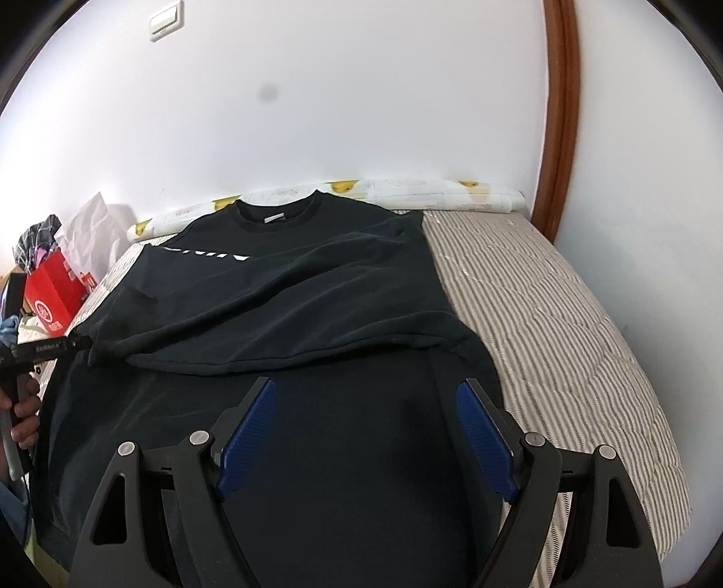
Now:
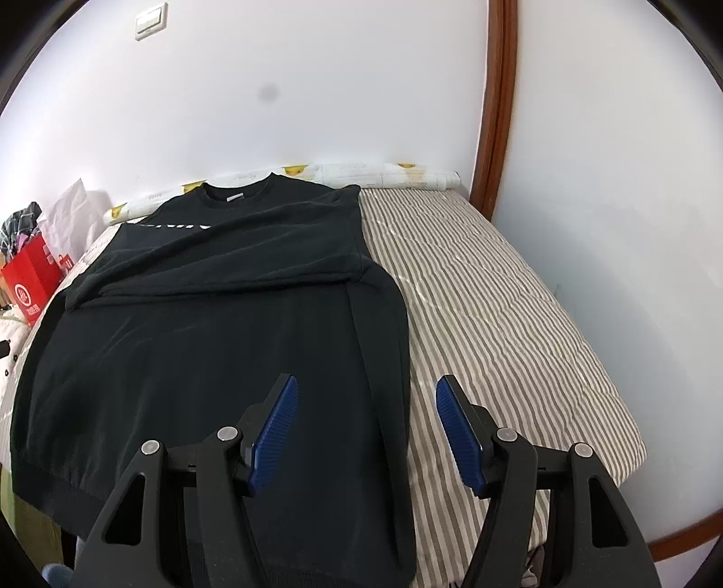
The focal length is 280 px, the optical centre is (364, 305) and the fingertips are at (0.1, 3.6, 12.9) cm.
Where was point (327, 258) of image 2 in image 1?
[409, 317]
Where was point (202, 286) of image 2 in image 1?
[254, 362]
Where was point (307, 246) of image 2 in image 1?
[377, 297]
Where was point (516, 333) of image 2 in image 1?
[602, 408]
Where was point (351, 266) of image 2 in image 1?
[444, 330]
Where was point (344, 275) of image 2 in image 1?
[433, 340]
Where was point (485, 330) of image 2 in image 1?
[574, 409]
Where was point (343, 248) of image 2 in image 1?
[425, 302]
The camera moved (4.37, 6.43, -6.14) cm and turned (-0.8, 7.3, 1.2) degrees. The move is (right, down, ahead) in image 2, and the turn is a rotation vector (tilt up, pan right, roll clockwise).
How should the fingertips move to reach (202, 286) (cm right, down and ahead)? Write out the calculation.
Same point in image 1: (254, 362)
Lens distortion: too large to triangulate
Depth ≈ 28.7 cm
Right of the camera ≈ -18.9 cm
Down from the camera ≈ -2.2 cm
Offset = (right, down, depth) - fingertips = (-18.9, -2.2, 28.7) - (0.1, 3.6, 12.9) = (-19.0, -5.8, 15.8) cm
Between the fingers? no
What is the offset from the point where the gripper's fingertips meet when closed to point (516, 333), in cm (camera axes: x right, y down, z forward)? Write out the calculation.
Same point in image 1: (602, 408)
Lens distortion: too large to triangulate
Depth ≈ 28.6 cm
Right of the camera ≈ 17.3 cm
Down from the camera ≈ 3.2 cm
Offset = (right, down, depth) - fingertips = (17.3, 3.2, 28.6) - (0.1, 3.6, 12.9) = (17.2, -0.4, 15.7) cm
Between the fingers? no
